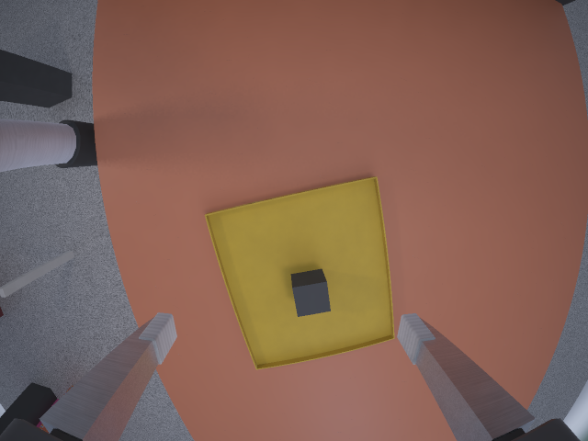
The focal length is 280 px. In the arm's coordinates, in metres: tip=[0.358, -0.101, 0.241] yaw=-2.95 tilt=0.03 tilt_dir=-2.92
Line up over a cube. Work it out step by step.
Cube: at (310, 292)
Where the gripper would land: (281, 208)
Offset right in the picture ≈ 0.042 m
Offset up in the picture ≈ -0.118 m
Picture right, in the arm's axes = (cos(yaw), sin(yaw)) = (cos(-2.95), sin(-2.95)) = (-0.982, -0.190)
Picture up, in the arm's axes = (-sin(yaw), cos(yaw)) = (0.190, -0.982)
Move = offset right × picture right + offset up × picture up = 0.042 × (-0.982, -0.190) + (-0.118) × (0.190, -0.982) = (-0.064, 0.108) m
Goal = tip + move = (0.358, -0.101) + (-0.064, 0.108) = (0.294, 0.007) m
Distance to move = √((-0.064)² + 0.108²) = 0.126 m
Lined up to begin with (within 0.02 m)? 0.126 ≥ 0.02, so no
